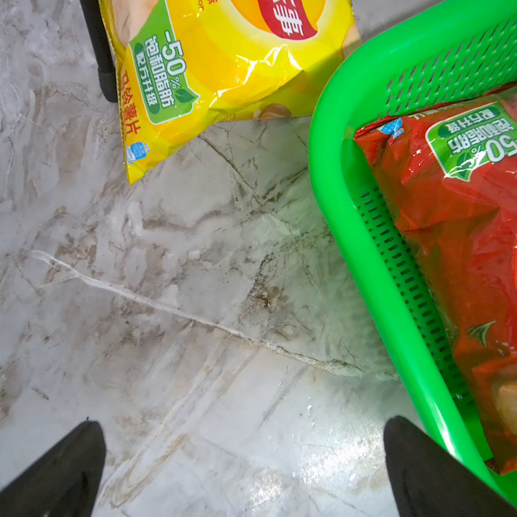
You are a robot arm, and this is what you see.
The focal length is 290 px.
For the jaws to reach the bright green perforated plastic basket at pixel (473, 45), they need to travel 0.131 m to the right, 0.120 m up and 0.139 m forward.
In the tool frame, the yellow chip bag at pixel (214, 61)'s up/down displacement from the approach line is 0.114 m up.
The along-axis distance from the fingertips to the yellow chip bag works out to 0.153 m.
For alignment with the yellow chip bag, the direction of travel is left.
